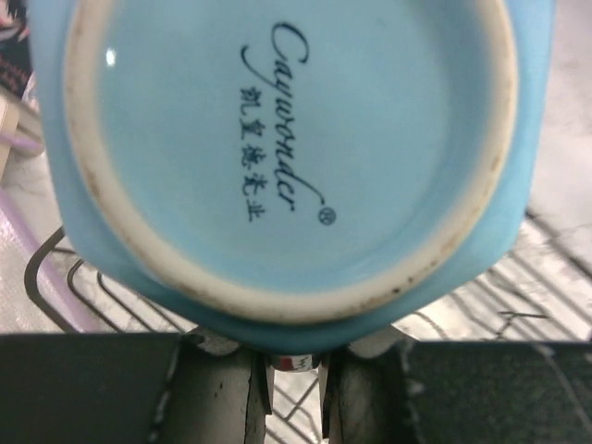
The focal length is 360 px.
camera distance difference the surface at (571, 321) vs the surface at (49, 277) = 7.0 cm.
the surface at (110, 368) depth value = 3.3 cm.
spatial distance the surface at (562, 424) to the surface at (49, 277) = 35.1 cm.
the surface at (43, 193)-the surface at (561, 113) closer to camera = The surface at (43, 193).
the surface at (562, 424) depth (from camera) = 3.0 cm.
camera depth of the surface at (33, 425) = 3.0 cm.
